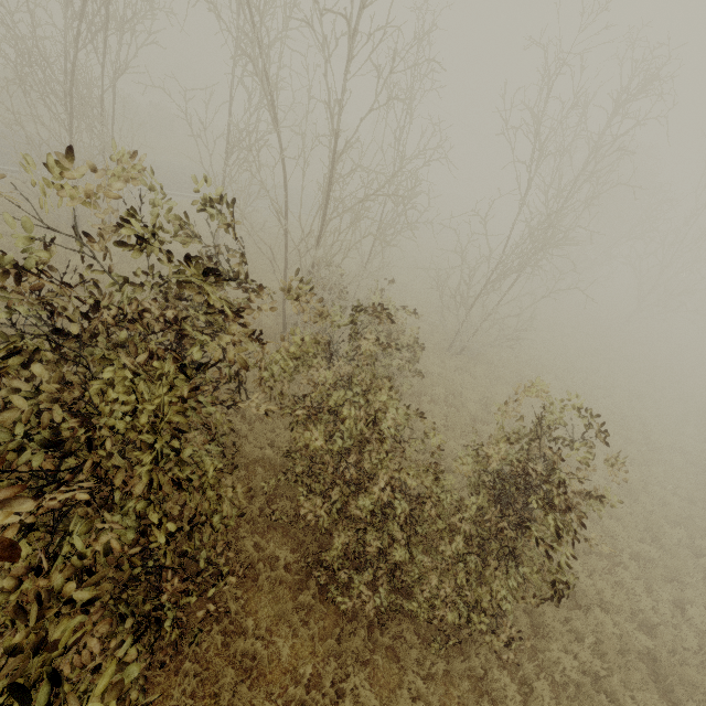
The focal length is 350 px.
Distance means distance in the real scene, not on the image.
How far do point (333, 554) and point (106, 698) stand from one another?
473 centimetres

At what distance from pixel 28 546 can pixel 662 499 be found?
56.3 feet

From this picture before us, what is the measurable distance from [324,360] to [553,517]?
3.86m

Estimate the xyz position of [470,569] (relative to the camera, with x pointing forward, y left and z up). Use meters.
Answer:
(5.66, -1.88, -3.48)

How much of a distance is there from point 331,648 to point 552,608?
494cm

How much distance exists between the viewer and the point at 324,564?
6.55 m

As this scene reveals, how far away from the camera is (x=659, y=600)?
8.85 meters

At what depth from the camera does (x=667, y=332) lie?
33.4m

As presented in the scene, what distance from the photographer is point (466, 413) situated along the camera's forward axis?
12.3 metres

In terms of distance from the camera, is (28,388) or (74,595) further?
(28,388)

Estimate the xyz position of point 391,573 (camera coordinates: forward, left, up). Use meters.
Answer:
(5.22, -0.56, -3.25)

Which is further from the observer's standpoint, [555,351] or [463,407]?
[555,351]

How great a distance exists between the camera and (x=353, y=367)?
6.14 meters

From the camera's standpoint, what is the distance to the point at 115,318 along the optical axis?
339 cm

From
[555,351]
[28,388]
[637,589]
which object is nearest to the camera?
[28,388]

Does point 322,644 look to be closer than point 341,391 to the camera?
No

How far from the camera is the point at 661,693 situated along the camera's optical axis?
7.22m

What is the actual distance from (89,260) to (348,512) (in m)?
13.2

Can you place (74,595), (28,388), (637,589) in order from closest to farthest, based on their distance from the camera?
(74,595) < (28,388) < (637,589)
